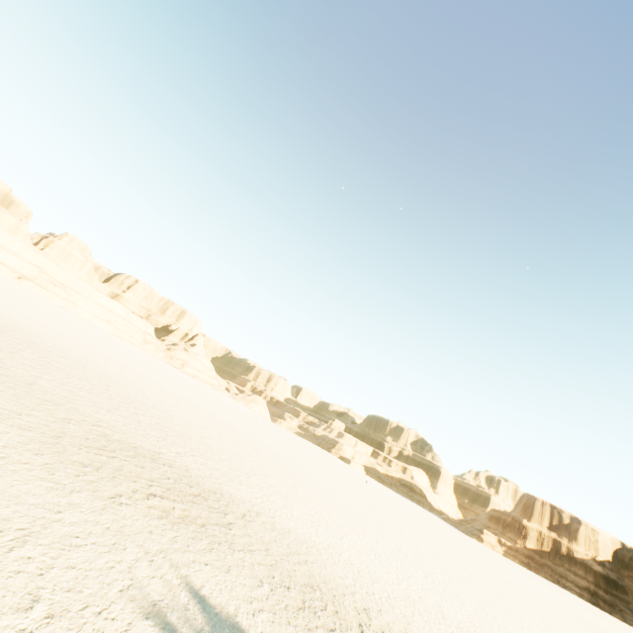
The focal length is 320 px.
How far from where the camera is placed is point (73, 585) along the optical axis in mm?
3500

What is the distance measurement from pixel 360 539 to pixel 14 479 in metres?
12.4

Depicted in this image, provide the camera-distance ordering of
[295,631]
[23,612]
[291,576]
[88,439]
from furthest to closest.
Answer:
[88,439], [291,576], [295,631], [23,612]

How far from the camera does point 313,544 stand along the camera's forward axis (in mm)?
9180

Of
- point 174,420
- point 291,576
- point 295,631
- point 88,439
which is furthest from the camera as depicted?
point 174,420

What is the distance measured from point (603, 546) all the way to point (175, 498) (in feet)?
318

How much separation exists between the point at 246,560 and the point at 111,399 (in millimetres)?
9972

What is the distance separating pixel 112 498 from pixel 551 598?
5021 centimetres

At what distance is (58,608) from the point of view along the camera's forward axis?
10.3ft

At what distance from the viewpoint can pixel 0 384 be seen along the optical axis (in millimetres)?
8023

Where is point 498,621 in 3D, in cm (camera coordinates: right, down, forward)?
(709, 1186, 1230)

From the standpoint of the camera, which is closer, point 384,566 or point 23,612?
point 23,612

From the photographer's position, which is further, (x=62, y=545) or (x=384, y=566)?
(x=384, y=566)

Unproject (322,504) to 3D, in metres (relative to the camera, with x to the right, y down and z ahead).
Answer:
(0.32, 9.39, 15.77)

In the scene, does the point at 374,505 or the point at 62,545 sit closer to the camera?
the point at 62,545

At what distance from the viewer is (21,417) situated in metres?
6.81

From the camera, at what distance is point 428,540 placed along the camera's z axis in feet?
83.5

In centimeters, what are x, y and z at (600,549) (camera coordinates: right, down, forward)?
(5874, 4811, 6538)

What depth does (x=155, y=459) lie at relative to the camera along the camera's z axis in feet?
29.2

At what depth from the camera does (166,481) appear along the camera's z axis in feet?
25.6

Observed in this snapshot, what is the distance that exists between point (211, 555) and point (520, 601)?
25420mm

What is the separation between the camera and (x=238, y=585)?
5207 mm

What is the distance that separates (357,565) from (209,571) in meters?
6.31
